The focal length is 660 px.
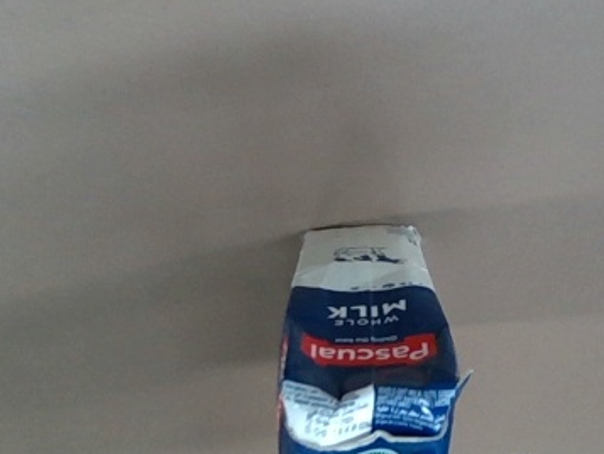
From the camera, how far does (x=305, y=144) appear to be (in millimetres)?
408

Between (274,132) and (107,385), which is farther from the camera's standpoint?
(107,385)

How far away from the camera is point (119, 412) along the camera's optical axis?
48.9 cm

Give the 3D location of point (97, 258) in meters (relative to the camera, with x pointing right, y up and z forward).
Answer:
(-0.136, -0.021, 0.447)

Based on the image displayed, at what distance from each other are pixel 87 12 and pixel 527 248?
0.31 metres

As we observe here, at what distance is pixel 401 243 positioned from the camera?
37.7 cm

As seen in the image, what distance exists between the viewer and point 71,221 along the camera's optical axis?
0.44 metres

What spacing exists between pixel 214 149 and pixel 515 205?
19.3 cm

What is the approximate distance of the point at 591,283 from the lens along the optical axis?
0.42 meters

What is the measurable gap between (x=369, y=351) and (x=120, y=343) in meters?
0.26

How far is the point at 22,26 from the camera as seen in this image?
399mm

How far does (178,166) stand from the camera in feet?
1.38

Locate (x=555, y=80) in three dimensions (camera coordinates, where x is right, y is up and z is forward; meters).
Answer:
(0.151, 0.087, 0.380)

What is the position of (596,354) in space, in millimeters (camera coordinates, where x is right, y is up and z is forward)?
(204, -89, 439)

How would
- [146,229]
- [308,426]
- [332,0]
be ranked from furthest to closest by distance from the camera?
[146,229], [332,0], [308,426]

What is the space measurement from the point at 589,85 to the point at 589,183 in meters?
0.06

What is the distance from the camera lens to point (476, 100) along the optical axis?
1.275ft

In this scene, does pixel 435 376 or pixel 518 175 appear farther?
pixel 518 175

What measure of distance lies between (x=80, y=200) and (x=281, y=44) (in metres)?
0.17

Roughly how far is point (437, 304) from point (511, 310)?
0.16 m

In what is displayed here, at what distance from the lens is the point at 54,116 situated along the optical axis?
0.42 meters

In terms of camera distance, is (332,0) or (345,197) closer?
(332,0)

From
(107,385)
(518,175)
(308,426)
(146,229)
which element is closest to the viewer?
(308,426)
